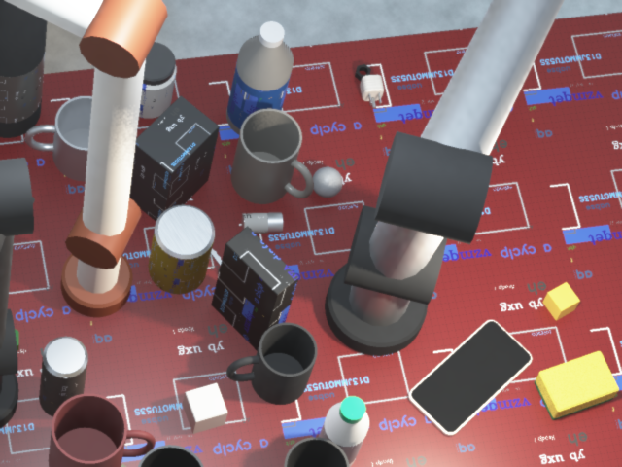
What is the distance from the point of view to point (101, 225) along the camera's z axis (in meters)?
2.667

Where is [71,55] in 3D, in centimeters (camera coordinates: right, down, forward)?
(-41.0, -30.3, 392.4)

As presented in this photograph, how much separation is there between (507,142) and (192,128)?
46.5 cm

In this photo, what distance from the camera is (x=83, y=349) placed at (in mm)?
2688

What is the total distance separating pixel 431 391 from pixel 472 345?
8.5 centimetres

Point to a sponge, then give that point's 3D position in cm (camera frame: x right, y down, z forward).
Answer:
[576, 385], at (33.2, 19.0, 286.9)

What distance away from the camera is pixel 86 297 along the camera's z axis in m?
2.828

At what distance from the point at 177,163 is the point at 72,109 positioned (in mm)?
192

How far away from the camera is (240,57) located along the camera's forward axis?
9.439ft

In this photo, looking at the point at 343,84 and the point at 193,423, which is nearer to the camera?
the point at 193,423

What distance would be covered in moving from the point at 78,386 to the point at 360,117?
57.7 centimetres

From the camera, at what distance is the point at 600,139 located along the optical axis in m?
3.074

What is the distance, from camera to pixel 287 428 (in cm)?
282.5

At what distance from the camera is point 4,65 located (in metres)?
2.790

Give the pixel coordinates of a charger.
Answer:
(371,89)

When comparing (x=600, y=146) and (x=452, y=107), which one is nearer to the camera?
(x=452, y=107)

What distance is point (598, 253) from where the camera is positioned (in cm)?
299.6

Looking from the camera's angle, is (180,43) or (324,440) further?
(180,43)

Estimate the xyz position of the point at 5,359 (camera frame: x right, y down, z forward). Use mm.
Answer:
(-349, 144, 2617)
